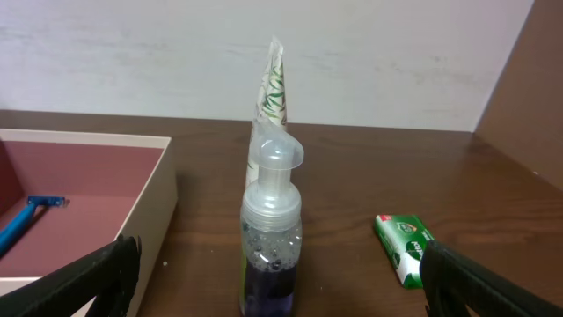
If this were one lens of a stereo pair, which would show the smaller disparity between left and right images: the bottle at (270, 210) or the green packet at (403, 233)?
The green packet.
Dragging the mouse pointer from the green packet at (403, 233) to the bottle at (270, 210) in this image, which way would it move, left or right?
Left.
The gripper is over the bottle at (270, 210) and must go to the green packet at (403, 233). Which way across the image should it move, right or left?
Right.
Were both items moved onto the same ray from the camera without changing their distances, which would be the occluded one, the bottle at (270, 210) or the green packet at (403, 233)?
The green packet.
